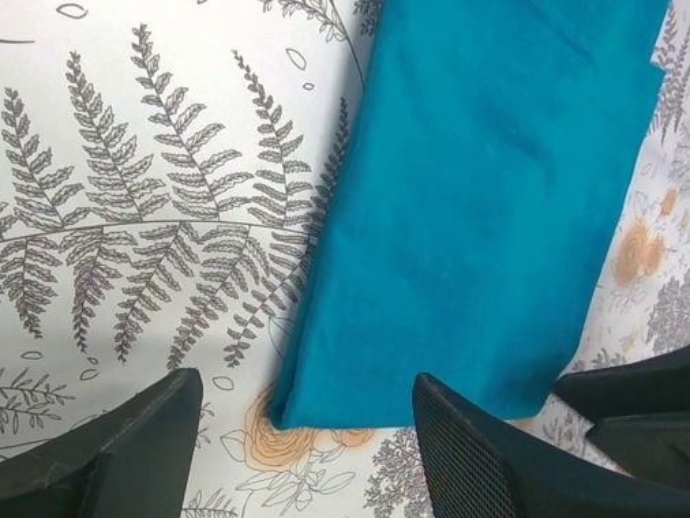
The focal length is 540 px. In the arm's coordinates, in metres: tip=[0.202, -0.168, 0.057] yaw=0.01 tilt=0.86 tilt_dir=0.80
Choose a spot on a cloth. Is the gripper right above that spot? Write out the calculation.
Cloth: pixel (510, 100)
Going straight down, the gripper lands at: (223, 343)
Error right in the image ≈ 0.123 m
Error up in the image ≈ 0.082 m
Image right, in the arm's axes = (cos(yaw), sin(yaw)) = (cos(0.01), sin(0.01)) = (1.000, 0.010)
Image up, in the arm's axes = (-sin(yaw), cos(yaw)) = (-0.010, 1.000)
Move = error right × image right + error up × image up = 0.123 × (1.000, 0.010) + 0.082 × (-0.010, 1.000) = (0.122, 0.083) m
Target = tip + move = (0.202, -0.168) + (0.122, 0.083) = (0.324, -0.085) m
Distance to move = √(0.122² + 0.083²) = 0.148 m
Lined up (within 0.02 m)? 0.148 ≥ 0.02, so no
